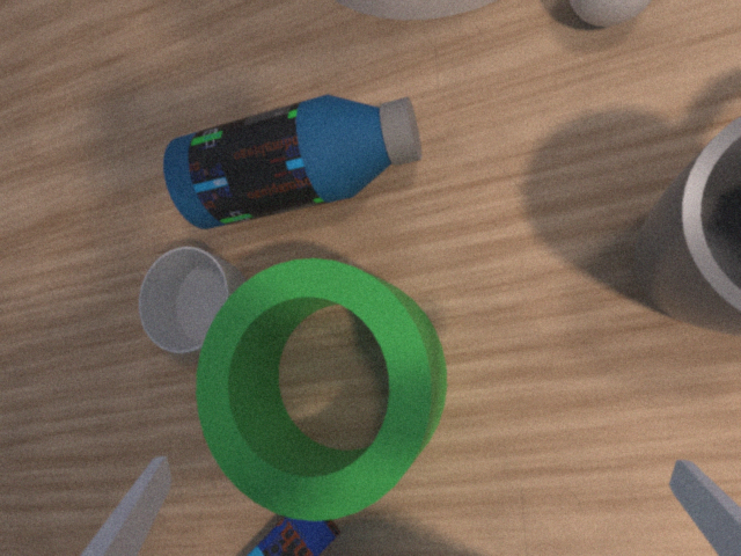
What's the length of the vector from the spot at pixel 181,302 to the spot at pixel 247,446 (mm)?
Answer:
110
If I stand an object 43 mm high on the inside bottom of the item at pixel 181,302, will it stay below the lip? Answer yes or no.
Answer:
no
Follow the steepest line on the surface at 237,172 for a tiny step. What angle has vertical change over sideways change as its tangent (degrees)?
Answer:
25
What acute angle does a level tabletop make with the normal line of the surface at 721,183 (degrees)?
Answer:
6
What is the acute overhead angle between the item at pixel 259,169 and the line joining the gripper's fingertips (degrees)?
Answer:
7
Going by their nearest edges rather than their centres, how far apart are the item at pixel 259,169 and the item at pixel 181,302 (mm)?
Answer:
11
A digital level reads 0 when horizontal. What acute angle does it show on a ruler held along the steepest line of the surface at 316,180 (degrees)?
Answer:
54
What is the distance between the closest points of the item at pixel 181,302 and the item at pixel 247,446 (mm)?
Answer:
7
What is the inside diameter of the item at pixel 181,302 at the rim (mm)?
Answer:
55
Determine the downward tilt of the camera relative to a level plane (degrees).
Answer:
72
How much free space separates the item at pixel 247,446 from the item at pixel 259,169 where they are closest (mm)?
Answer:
33
